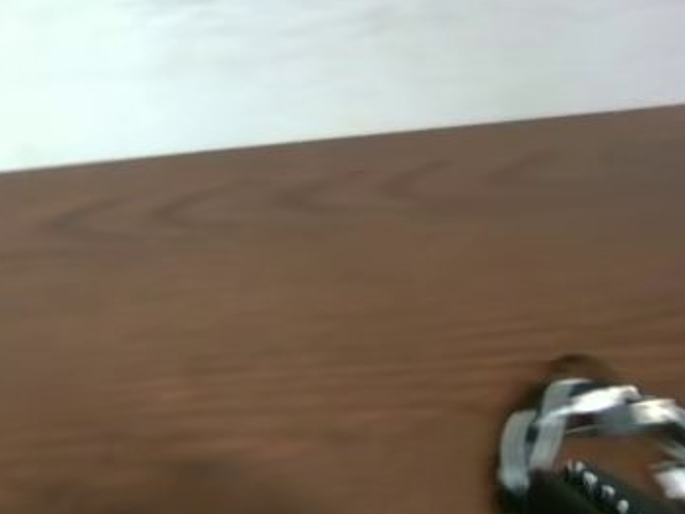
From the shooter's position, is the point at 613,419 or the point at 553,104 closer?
the point at 613,419

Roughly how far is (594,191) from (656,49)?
0.695 feet

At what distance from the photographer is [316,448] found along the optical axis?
0.351 metres

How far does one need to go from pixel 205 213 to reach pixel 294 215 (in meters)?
0.075

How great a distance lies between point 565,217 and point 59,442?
1.439 feet

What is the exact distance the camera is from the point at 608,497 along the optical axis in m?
0.088

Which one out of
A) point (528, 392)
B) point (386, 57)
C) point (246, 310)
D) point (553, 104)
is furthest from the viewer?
point (553, 104)

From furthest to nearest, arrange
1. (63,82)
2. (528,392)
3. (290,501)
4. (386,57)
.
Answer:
(386,57), (63,82), (528,392), (290,501)

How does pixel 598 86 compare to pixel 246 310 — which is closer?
pixel 246 310

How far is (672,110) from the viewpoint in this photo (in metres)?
0.768

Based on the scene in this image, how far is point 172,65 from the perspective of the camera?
0.533 meters

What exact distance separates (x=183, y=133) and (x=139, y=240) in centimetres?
13.6

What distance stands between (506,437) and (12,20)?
1.520 ft

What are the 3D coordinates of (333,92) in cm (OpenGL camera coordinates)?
(-1.1, 15.4, -60.4)

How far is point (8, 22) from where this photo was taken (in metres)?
0.467

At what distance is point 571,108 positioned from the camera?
0.717 metres

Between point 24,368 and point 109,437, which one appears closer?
point 109,437

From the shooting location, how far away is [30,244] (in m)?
0.465

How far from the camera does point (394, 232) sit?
0.526 metres

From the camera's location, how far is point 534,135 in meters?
0.688

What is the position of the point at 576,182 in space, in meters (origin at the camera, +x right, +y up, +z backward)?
(0.209, 0.068, -0.616)

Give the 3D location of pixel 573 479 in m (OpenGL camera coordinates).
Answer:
(0.033, -0.032, -0.096)

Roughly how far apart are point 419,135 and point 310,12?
0.177m
